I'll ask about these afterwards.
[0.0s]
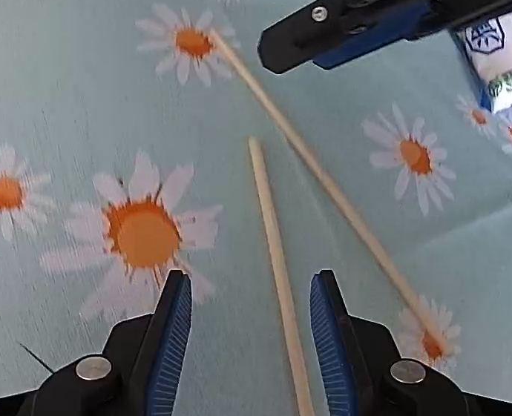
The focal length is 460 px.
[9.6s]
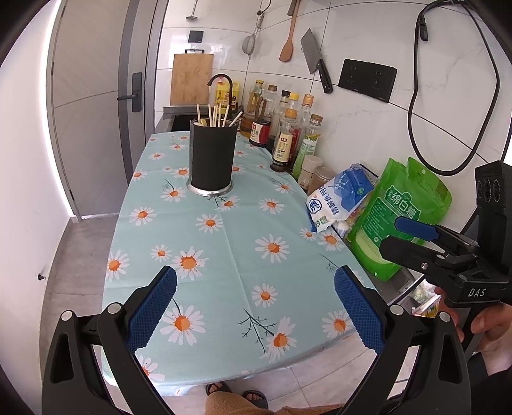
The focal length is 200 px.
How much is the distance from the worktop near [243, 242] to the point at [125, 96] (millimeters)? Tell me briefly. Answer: Estimated: 1284 millimetres.
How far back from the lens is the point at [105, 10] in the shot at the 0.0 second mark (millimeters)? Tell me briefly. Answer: Somewhere near 201 millimetres.
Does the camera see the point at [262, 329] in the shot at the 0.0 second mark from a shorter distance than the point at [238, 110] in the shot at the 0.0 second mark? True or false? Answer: True.
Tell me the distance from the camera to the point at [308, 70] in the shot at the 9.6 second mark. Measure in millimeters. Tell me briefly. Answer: Roughly 532 millimetres.
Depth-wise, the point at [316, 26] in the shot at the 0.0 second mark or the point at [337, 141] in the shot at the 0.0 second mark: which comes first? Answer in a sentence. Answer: That would be the point at [316, 26] in the shot at the 0.0 second mark.
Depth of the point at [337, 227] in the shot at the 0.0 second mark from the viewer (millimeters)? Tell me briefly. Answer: Approximately 198 millimetres.
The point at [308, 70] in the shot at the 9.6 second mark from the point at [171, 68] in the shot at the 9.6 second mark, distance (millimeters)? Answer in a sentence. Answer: My estimate is 914 millimetres.
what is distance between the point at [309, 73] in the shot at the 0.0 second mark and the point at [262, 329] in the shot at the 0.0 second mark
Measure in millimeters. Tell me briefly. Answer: roughly 139 millimetres
